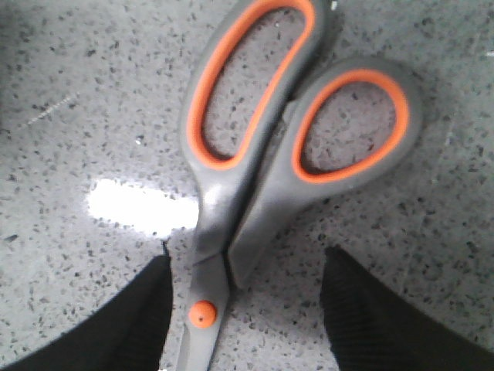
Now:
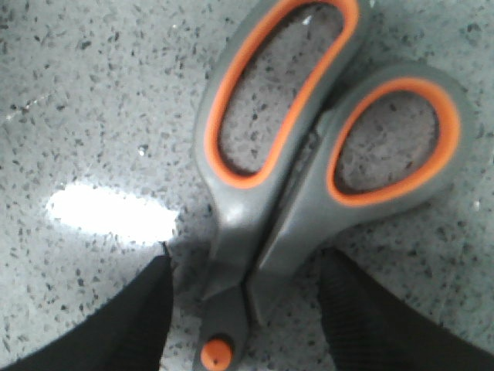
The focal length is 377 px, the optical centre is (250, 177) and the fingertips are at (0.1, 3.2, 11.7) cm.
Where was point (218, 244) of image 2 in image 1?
[202, 219]
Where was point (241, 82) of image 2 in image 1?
[221, 79]
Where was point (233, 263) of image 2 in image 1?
[214, 236]
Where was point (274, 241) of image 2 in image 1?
[248, 216]
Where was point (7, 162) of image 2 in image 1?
[30, 153]
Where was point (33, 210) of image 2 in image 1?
[51, 193]
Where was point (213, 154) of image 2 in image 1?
[194, 141]
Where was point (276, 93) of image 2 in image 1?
[252, 88]
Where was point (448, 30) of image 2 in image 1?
[404, 25]
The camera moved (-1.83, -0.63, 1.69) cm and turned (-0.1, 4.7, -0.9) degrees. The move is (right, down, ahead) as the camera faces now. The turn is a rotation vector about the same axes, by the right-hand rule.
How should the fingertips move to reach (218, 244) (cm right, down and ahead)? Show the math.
Same point in image 1: (202, 219)
Lens distortion: small
Corrected for the turn = (202, 219) rotated by (0.1, -4.7, 0.9) degrees = (170, 218)
Shift in x = 170 - 218 = -48 px
Pixels from centre = 170 - 250 = -80 px
Depth = (focal length · move right - pixels from centre · move ahead) / shift = (377 · (-1.83) - (-80) · 1.69) / (-48) = (-689.91 - (-135.2)) / (-48) = -554.71 / (-48) = 11.6 cm
Right of the camera = (x - centre x) · depth / focal length = (218 - 250) · 11.6 / 377 = -1.0 cm
Down from the camera = (y - centre y) · depth / focal length = (244 - 177) · 11.6 / 377 = 2.1 cm
Offset = (right, down, depth) - fingertips = (-1.0, 2.1, 11.6) - (0.1, 3.2, 11.7) = (-1.1, -1.1, -0.1) cm
If I closed now, would that point be between the fingertips? maybe
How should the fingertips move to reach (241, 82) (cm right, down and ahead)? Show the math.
Same point in image 1: (221, 79)
Lens distortion: small
Corrected for the turn = (221, 79) rotated by (0.1, -4.7, 0.9) degrees = (191, 77)
Shift in x = 191 - 241 = -50 px
Pixels from centre = 191 - 250 = -59 px
Depth = (focal length · move right - pixels from centre · move ahead) / shift = (377 · (-1.83) - (-59) · 1.69) / (-50) = (-689.91 - (-99.71)) / (-50) = -590.2 / (-50) = 11.8 cm
Right of the camera = (x - centre x) · depth / focal length = (241 - 250) · 11.8 / 377 = -0.3 cm
Down from the camera = (y - centre y) · depth / focal length = (82 - 177) · 11.8 / 377 = -3.0 cm
Offset = (right, down, depth) - fingertips = (-0.3, -3.0, 11.8) - (0.1, 3.2, 11.7) = (-0.4, -6.2, 0.1) cm
If I closed now, would that point be between the fingertips? no
